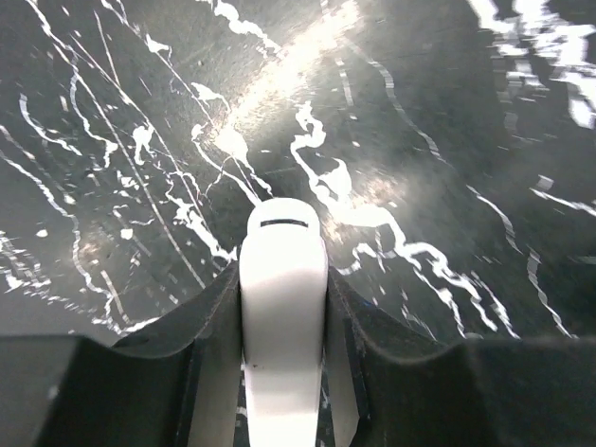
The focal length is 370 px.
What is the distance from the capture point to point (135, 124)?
0.645ft

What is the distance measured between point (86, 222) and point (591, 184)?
0.955ft

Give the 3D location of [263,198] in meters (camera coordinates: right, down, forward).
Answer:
(-0.019, -0.014, 0.209)

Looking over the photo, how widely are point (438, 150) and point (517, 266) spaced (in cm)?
8.9

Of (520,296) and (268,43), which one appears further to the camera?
(520,296)

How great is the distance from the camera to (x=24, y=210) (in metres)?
0.205

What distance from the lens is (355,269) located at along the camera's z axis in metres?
0.222

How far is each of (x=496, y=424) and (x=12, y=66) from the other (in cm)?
24.7

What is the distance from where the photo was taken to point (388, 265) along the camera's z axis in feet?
0.730

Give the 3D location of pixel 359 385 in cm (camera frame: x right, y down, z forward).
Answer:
(1.2, 3.3, 7.5)

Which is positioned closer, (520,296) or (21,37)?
(21,37)

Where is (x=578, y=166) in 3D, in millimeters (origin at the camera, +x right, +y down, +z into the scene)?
(159, -33, 213)

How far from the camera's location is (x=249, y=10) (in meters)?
0.186

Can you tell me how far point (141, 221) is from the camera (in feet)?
0.687

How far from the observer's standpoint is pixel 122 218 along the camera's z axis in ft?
0.684

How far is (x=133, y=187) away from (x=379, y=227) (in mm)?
142

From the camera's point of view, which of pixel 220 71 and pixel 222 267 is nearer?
pixel 220 71

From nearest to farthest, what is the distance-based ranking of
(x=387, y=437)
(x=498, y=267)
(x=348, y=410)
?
(x=387, y=437)
(x=348, y=410)
(x=498, y=267)

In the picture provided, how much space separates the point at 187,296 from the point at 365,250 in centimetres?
11.0

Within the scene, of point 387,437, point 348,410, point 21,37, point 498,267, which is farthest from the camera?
point 498,267

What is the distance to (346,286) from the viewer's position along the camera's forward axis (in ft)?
0.393

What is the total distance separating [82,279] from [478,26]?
0.261m

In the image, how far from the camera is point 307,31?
0.190 m
